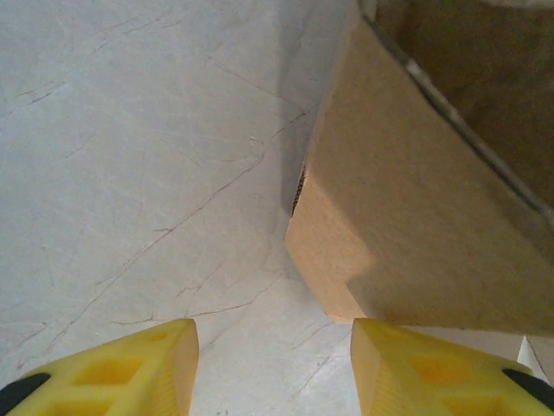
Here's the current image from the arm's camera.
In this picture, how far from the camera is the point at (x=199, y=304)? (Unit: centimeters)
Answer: 15.5 centimeters
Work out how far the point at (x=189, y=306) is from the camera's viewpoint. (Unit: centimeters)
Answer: 15.4 centimeters
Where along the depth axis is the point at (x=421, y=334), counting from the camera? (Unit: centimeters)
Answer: 7.8 centimeters
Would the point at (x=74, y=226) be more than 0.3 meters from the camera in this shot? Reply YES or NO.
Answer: NO
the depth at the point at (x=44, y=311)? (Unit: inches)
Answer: 5.3 inches
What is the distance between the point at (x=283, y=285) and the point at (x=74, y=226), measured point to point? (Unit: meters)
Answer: 0.098 meters
